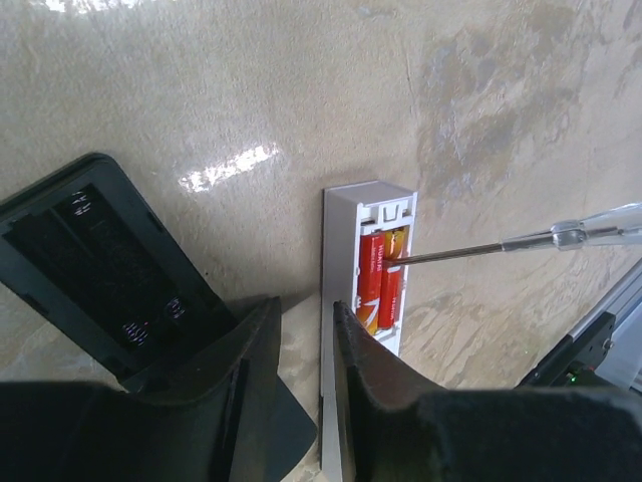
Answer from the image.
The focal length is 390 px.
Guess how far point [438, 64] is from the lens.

About 159mm.

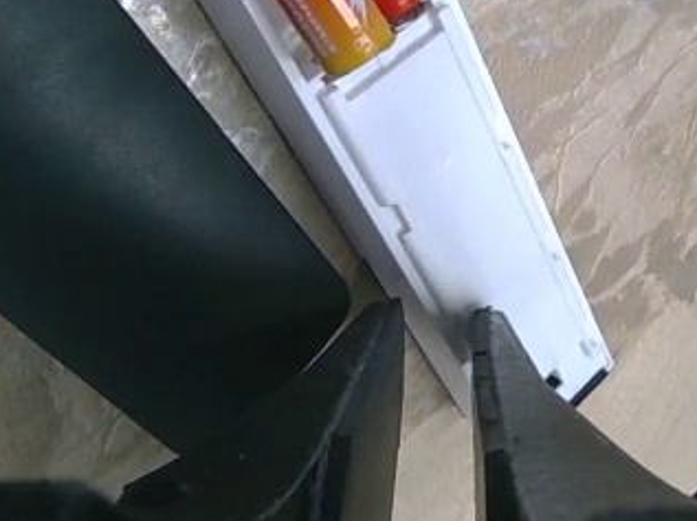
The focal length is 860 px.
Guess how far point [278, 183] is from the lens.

About 147mm.

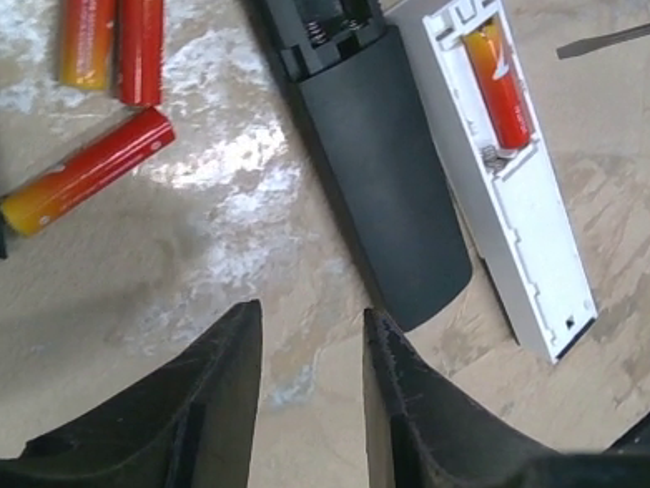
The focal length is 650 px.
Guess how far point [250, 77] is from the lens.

About 176mm.

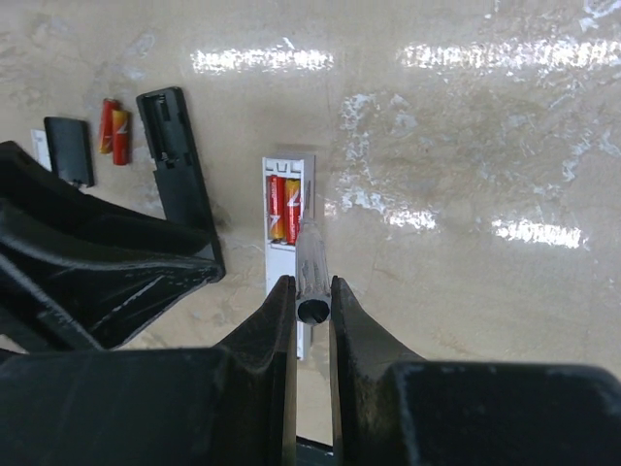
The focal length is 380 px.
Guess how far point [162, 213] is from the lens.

About 317mm.

